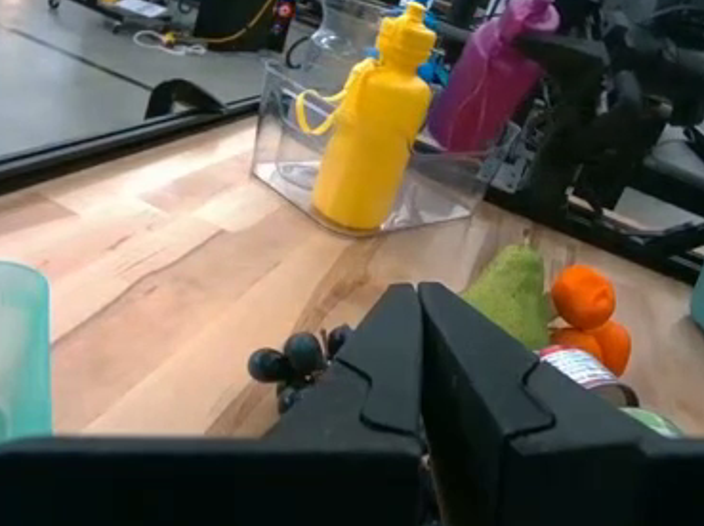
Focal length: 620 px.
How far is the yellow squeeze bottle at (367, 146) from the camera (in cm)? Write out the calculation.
True size: about 19.2 cm
Endpoints: (339, 225), (419, 7)
Size in the image = sqrt((419 - 339)^2 + (225 - 7)^2) = 232 px
Distance = focal length * true size / size in the image = 620 * 19.2 / 232 = 51.3 cm
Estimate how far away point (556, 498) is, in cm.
5.0
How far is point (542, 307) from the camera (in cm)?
37.8
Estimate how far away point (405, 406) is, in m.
0.06
